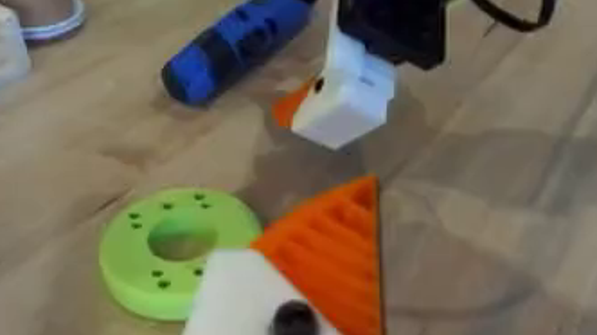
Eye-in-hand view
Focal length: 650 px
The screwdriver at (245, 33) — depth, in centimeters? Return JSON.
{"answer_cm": 52.7}
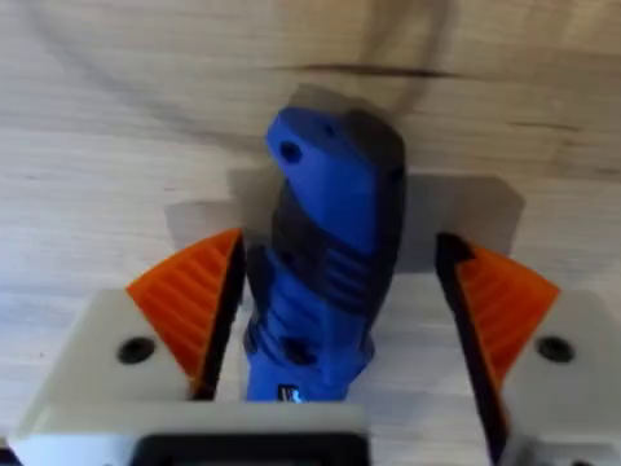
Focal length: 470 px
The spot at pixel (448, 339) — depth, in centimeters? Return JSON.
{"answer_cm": 23.6}
